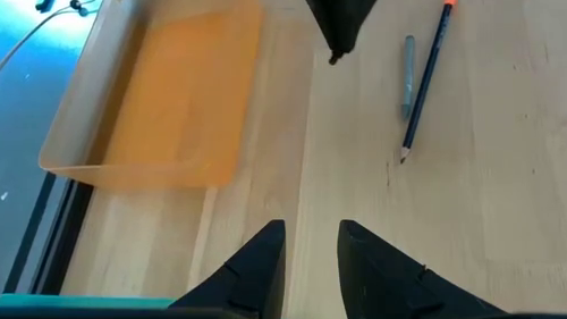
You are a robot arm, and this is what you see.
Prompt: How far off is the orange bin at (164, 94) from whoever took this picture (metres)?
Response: The orange bin at (164, 94) lies at roughly 0.433 m from the camera.

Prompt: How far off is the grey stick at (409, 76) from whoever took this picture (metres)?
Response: The grey stick at (409, 76) lies at roughly 0.332 m from the camera.

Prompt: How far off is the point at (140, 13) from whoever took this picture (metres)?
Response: The point at (140, 13) lies at roughly 0.487 m from the camera.

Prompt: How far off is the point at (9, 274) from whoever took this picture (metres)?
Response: The point at (9, 274) lies at roughly 1.619 m from the camera.

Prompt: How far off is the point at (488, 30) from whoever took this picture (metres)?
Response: The point at (488, 30) lies at roughly 0.332 m from the camera.

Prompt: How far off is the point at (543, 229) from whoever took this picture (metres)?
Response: The point at (543, 229) lies at roughly 0.249 m from the camera.

